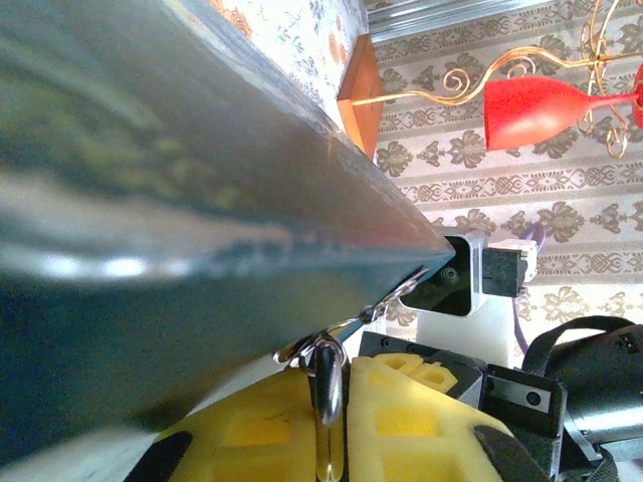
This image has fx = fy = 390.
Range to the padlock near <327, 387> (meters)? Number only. 0.072
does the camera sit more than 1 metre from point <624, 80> nope
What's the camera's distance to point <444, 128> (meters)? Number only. 0.712
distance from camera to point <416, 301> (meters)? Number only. 0.207
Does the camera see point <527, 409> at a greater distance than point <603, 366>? nope
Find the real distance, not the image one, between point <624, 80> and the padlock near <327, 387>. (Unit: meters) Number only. 0.780
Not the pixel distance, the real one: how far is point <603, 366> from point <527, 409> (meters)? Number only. 0.072
